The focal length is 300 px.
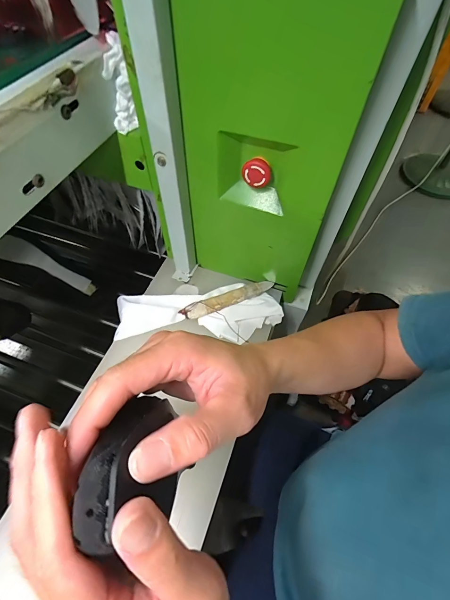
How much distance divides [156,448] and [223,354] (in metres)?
0.07

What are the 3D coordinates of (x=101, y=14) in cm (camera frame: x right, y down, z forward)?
(-13.4, -30.8, 32.5)

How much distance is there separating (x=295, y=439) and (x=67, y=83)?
1.957ft

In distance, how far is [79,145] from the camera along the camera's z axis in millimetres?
347

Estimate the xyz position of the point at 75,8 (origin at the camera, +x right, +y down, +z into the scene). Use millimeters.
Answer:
(-167, -324, 335)

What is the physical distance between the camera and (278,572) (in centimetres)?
41.6

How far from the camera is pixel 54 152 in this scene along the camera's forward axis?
317 mm

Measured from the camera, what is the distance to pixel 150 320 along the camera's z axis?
510 millimetres

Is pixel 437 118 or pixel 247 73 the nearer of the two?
pixel 247 73

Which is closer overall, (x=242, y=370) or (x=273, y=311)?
(x=242, y=370)

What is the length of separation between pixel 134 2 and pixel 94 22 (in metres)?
0.12

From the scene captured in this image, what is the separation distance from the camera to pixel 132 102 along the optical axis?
1.206 feet

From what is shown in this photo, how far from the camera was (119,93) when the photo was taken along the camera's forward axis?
1.199 feet

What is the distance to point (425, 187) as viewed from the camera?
74.75 inches

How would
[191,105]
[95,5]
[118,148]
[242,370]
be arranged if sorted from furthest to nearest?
[191,105] > [118,148] > [95,5] > [242,370]

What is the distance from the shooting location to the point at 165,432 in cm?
16.1

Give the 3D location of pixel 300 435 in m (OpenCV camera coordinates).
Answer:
(0.134, 0.242, 0.538)

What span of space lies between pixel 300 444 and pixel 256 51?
593mm

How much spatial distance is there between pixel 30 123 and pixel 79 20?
0.563 feet

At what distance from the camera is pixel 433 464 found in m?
0.22

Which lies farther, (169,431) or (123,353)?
(123,353)

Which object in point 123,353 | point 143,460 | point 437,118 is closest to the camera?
point 143,460

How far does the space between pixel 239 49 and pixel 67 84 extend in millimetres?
225
